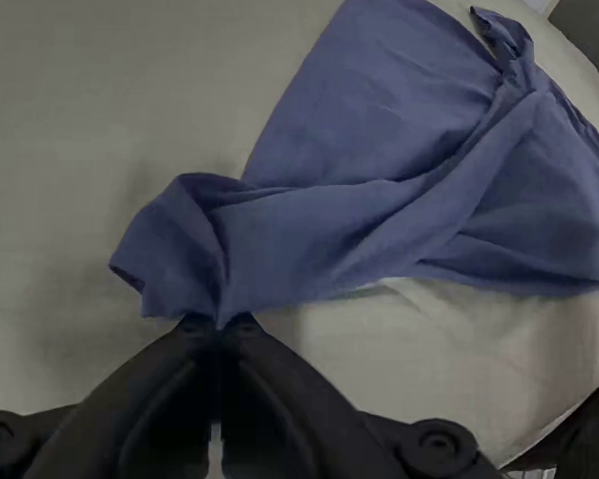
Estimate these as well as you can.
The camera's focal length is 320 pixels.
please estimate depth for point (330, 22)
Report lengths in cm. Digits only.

21.9

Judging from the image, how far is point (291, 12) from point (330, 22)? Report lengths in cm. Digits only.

3.4

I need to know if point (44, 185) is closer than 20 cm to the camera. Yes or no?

Yes

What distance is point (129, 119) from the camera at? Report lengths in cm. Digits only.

13.4

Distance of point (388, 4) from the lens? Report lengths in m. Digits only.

0.260

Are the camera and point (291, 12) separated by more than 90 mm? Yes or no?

Yes

